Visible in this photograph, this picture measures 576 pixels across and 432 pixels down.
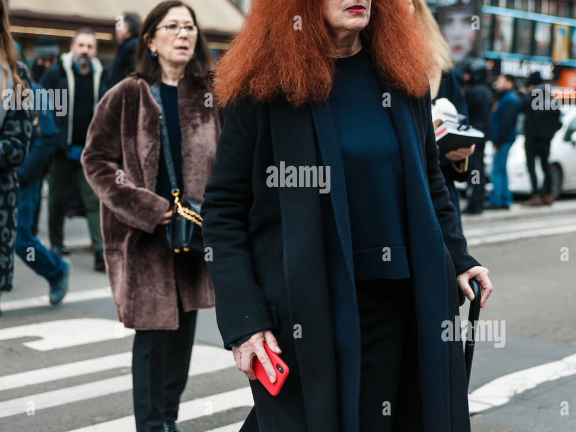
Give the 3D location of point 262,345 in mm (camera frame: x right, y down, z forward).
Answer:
(-68, 342, 2445)

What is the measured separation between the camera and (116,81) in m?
7.73

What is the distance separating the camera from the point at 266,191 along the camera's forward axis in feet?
8.29

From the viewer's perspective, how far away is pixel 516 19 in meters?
35.7

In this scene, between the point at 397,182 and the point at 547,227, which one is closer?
the point at 397,182

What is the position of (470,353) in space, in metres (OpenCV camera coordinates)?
(0.56, 0.42, 2.84)

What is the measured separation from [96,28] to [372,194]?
1386cm

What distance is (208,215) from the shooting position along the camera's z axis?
8.51 ft

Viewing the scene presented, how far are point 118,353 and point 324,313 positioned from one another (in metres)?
3.88

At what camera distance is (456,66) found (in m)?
16.0

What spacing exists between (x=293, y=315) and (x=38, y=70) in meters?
7.81

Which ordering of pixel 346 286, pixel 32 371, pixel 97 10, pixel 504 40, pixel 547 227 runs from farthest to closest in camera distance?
pixel 504 40
pixel 97 10
pixel 547 227
pixel 32 371
pixel 346 286

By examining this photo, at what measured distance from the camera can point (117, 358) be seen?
592cm

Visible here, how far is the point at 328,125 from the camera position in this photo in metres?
2.47

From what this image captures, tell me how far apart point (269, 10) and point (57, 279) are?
5156mm

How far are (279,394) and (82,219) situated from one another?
10118 millimetres

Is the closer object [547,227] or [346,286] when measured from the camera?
[346,286]

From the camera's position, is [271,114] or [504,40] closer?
[271,114]

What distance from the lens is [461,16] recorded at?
60.8 feet

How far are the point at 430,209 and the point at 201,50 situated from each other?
2199mm

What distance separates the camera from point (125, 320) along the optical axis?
4092 millimetres

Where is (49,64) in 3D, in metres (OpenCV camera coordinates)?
(-2.48, -1.58, 9.58)

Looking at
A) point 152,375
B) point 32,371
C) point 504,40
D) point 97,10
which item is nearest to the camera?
point 152,375
